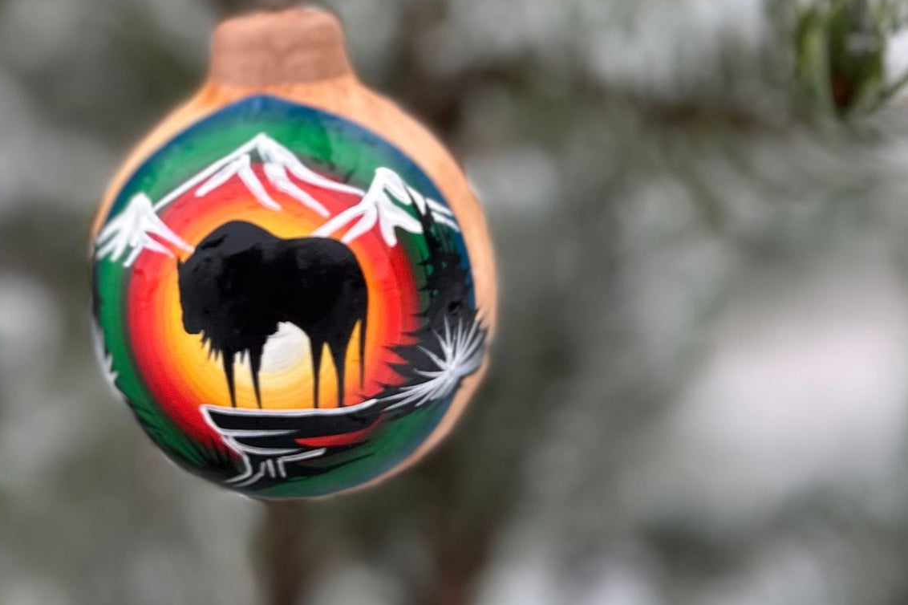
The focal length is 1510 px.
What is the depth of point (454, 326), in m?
0.255
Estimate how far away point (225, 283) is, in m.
0.245
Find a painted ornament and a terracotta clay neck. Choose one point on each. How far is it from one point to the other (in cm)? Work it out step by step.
Painted ornament: at (291, 274), depth ≈ 24.4 cm
Terracotta clay neck: at (279, 49), depth ≈ 26.5 cm
Difference in the image plane ≈ 3.8 cm
Depth difference = 26.5 - 24.4 = 2.1 cm
Distance = sqrt(difference in the image plane^2 + depth difference^2) = sqrt(3.8^2 + 2.1^2) = 4.3 cm
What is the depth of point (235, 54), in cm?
26.7
